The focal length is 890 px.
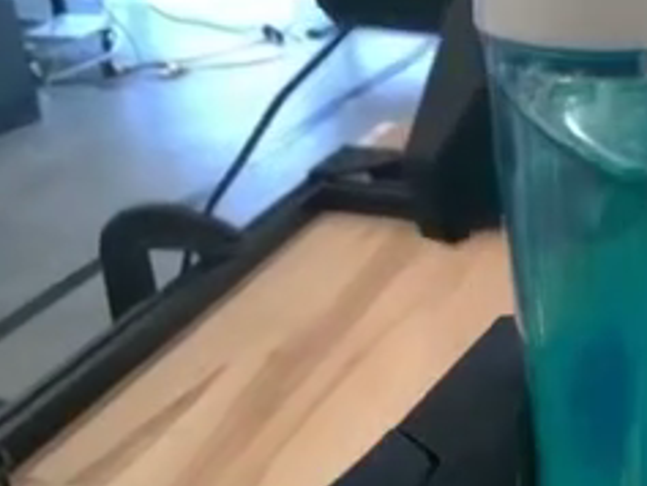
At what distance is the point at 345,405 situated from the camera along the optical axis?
1.520ft

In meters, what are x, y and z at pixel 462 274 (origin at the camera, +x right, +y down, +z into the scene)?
(0.091, 0.020, 0.566)

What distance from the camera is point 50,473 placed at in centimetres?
45.0

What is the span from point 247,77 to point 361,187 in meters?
3.302

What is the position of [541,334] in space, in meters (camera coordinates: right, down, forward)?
(0.018, 0.008, 0.072)

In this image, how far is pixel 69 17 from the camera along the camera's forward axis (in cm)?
419.5

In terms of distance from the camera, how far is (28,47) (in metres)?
3.890

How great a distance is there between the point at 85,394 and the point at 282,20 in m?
4.132

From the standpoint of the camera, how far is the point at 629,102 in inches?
2.31

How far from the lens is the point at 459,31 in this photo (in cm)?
8.5

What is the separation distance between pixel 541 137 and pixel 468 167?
1.8 centimetres

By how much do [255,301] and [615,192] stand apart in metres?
0.510

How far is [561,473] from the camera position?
7.6 cm

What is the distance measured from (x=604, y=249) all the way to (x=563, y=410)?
0.052ft

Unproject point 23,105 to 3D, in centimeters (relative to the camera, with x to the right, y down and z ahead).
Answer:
(-107.1, -51.7, 353.8)

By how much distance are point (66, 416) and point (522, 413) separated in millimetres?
433

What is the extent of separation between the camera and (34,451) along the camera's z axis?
0.467 m

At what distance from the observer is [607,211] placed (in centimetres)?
6.4
